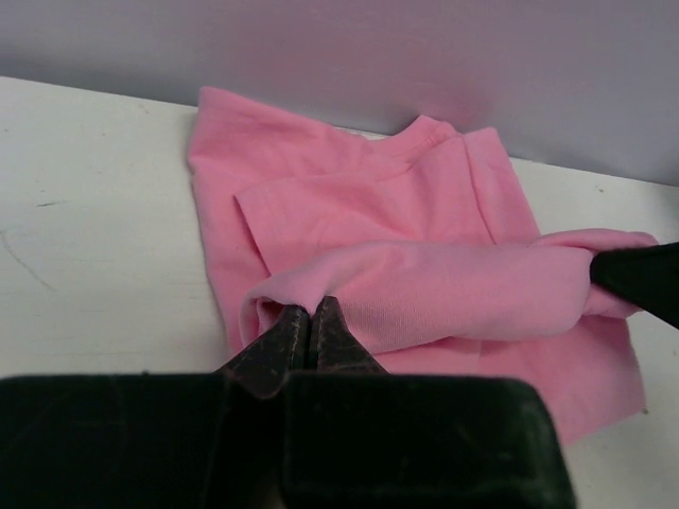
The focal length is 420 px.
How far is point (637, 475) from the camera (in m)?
0.267
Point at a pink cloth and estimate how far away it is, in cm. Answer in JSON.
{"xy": [411, 225], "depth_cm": 28.4}
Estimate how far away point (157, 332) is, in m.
0.203
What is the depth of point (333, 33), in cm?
24.4
